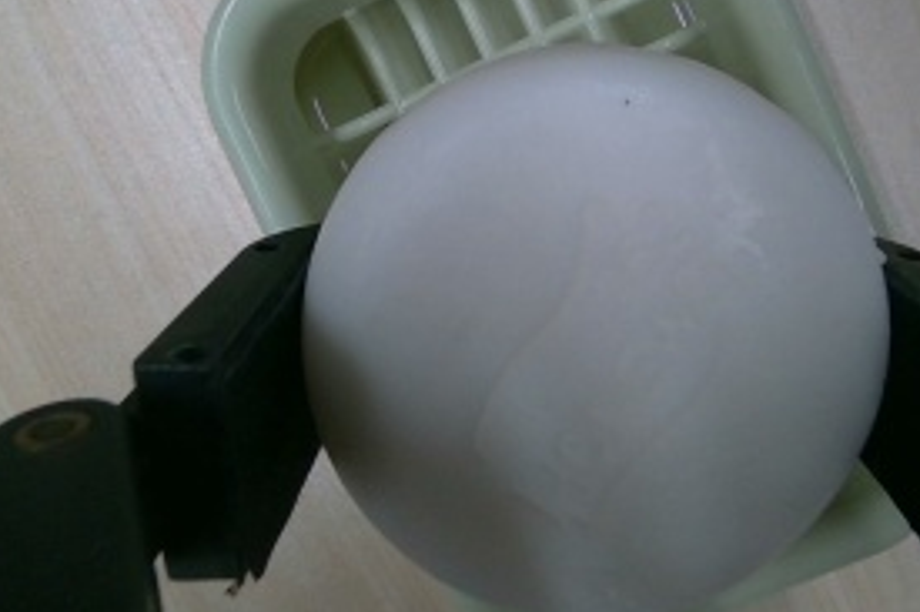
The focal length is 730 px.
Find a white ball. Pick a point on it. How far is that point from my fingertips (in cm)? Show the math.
Where the fingertips would meet: at (561, 259), depth: about 11.2 cm
White ball: at (597, 319), depth: about 7.0 cm
Ahead = object depth - fingertip depth = 7.0 - 11.2 = -4.2 cm
Right of the fingertips: about 0.0 cm
Down from the fingertips: about 0.3 cm
Total distance = sqrt(ahead^2 + right^2 + down^2) = sqrt((-4.2)^2 + 0.0^2 + 0.3^2) = 4.2 cm
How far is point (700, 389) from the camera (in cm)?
7.0
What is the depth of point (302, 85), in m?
0.118
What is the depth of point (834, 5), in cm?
13.4
